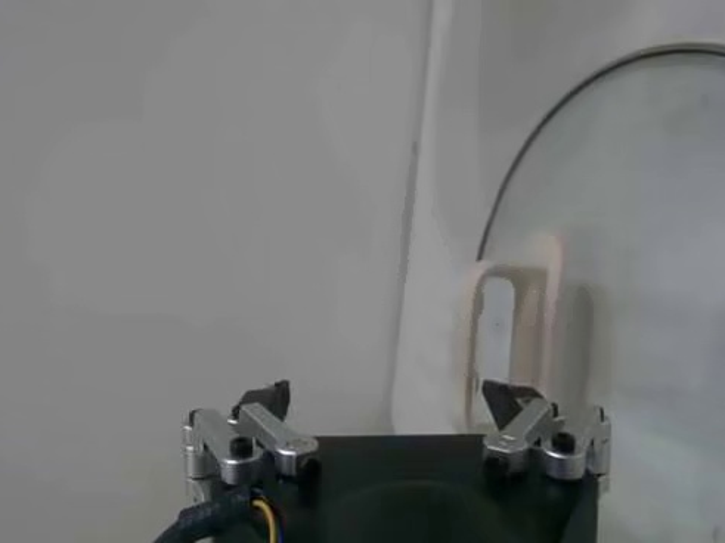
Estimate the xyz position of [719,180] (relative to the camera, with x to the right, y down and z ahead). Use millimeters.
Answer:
(135, -34, 185)

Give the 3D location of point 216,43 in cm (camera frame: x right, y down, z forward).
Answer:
(-16.1, -25.1, 53.6)

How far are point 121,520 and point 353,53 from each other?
599mm

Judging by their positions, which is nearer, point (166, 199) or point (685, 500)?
point (685, 500)

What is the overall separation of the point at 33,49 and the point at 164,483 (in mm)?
491

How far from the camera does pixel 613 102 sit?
245 mm

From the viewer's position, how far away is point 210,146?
1.777 ft

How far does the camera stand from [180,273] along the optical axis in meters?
0.543

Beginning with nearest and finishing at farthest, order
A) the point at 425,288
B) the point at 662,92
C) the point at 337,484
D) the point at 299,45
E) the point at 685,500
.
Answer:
the point at 337,484, the point at 685,500, the point at 662,92, the point at 425,288, the point at 299,45

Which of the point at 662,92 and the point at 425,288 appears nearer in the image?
the point at 662,92

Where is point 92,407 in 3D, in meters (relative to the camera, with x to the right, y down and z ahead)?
(-0.299, 0.151, 0.530)

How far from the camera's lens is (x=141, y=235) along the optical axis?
531 millimetres

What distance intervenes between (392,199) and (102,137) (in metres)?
0.327

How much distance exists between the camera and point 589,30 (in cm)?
27.0

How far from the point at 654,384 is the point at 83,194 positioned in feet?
1.772

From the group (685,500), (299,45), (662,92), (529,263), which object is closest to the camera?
(685,500)

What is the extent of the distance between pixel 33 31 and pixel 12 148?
0.403ft

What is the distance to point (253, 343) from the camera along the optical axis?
1.859 ft

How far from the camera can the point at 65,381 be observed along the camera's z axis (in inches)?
20.55

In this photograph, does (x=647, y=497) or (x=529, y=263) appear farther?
(x=529, y=263)

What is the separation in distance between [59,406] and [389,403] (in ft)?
1.210

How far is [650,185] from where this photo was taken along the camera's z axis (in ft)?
0.714

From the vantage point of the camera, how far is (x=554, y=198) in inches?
11.32
